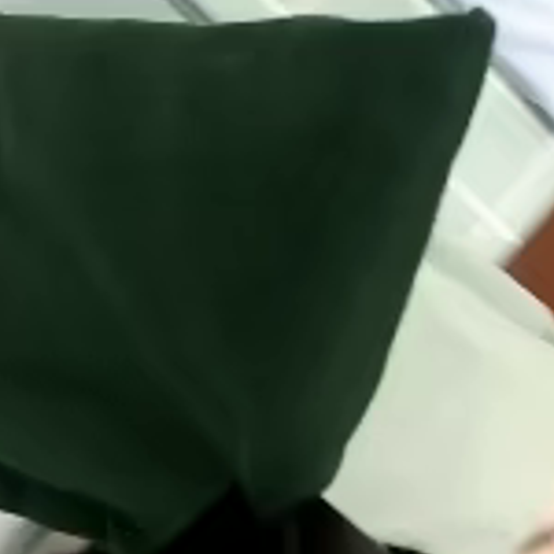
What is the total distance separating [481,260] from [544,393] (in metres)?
0.091

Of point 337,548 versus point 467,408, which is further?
point 467,408

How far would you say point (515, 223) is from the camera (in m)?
0.488

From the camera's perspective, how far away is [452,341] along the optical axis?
48.2 cm

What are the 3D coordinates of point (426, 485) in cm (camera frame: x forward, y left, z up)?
(48.7, -8.7, -12.1)

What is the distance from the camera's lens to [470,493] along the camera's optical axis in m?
0.495

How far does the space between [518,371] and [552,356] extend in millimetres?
23

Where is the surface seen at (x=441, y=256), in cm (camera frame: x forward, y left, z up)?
(47.7, -9.2, 1.1)

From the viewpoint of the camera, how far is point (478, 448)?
493 millimetres

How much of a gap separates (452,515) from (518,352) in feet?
0.339

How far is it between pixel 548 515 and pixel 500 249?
16.7 centimetres

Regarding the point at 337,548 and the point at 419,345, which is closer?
the point at 337,548

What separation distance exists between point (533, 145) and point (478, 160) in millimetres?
35

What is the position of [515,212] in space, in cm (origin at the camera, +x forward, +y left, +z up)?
(48.7, -13.5, 3.6)

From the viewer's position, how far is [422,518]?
0.488 meters

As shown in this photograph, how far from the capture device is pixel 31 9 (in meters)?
0.417

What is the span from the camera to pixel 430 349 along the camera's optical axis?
18.85 inches

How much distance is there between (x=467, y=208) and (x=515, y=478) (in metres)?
0.164

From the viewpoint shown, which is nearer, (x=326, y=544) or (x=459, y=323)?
(x=326, y=544)

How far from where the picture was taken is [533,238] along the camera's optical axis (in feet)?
1.617

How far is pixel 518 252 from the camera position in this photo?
491mm
